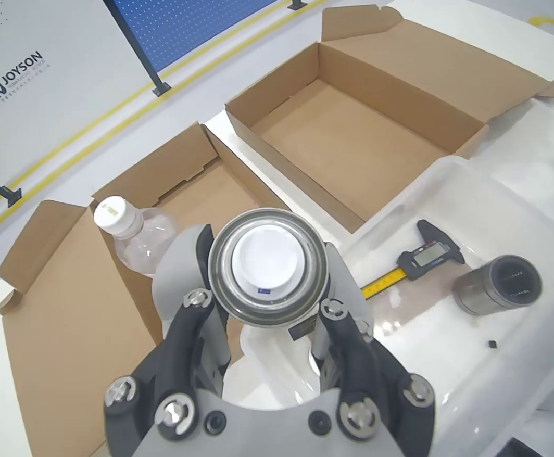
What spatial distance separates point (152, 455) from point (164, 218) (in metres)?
0.215

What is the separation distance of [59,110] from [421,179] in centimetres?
241.3

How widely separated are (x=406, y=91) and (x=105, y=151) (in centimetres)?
209.1

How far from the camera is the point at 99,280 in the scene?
1.039 feet

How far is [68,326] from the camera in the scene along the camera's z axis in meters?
0.317

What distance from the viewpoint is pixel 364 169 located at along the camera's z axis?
39.6cm

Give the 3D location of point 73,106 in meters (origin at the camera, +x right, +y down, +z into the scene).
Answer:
(-1.512, -0.913, 1.769)

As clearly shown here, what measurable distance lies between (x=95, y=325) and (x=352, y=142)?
0.465 meters

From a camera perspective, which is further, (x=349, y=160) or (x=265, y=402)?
(x=349, y=160)

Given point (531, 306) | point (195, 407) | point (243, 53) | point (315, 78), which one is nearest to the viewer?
point (195, 407)

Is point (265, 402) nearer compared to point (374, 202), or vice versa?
point (265, 402)

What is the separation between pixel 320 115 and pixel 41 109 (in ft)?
7.223

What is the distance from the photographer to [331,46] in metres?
0.445

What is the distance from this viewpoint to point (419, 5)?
0.579m

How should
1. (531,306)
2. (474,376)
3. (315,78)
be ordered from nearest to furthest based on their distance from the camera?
(474,376) → (531,306) → (315,78)

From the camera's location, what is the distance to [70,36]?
1517mm

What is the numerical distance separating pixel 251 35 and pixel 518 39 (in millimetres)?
2186

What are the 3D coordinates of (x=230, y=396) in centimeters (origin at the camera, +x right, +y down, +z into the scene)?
(-5.5, 20.2, 28.1)

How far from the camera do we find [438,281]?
1.003 ft

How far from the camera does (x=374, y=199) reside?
14.57 inches

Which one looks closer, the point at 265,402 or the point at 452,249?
the point at 265,402

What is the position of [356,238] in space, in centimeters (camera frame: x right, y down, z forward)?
(7.8, 1.0, 24.7)

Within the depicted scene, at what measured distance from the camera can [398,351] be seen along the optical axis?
27.8cm
